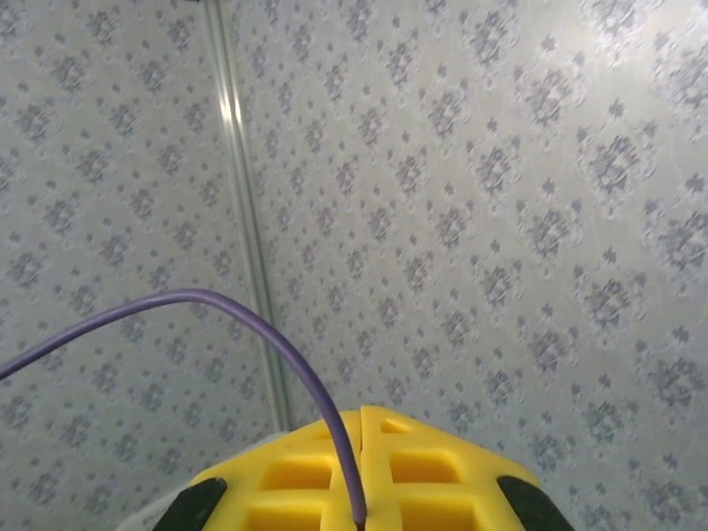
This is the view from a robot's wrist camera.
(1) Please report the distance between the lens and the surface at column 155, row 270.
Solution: Roughly 72.0 centimeters from the viewpoint.
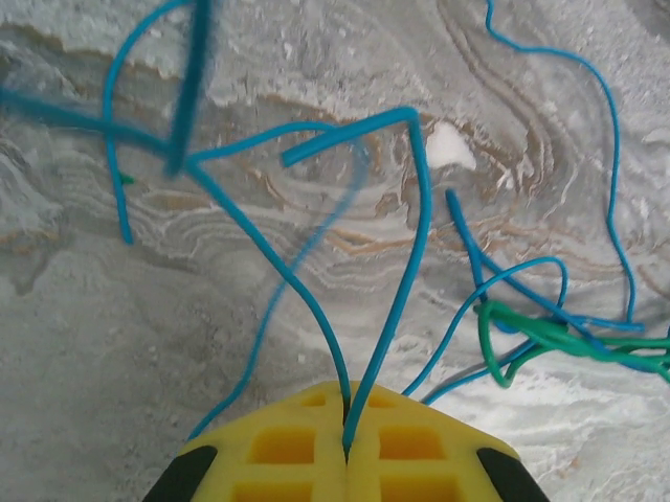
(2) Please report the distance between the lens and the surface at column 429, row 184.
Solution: Roughly 14.3 centimeters from the viewpoint.
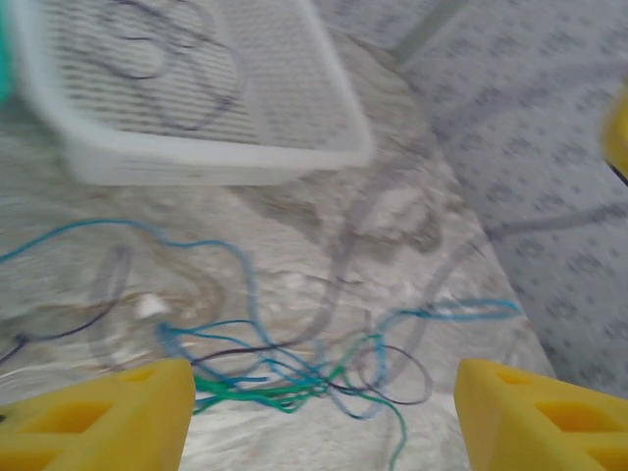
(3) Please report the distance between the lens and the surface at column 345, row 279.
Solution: Roughly 40.8 centimeters from the viewpoint.
